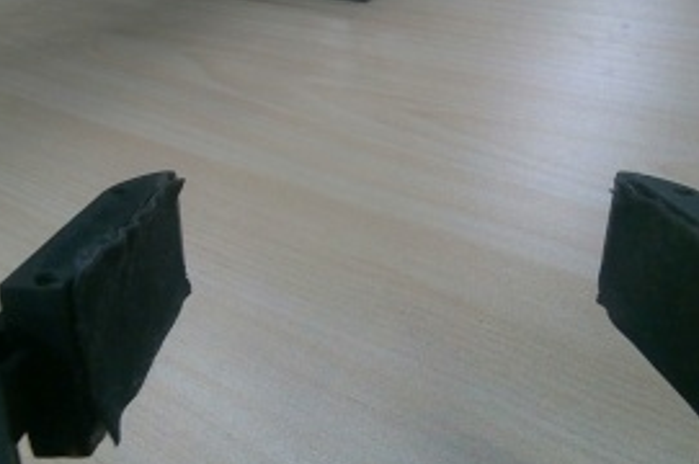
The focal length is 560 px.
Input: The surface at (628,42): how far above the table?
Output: The surface at (628,42) is 0.0 centimeters above the table.
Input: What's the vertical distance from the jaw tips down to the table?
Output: The fingertips are 5.9 centimeters off the table.
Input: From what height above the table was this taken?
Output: The camera is 13.4 centimeters above the table.
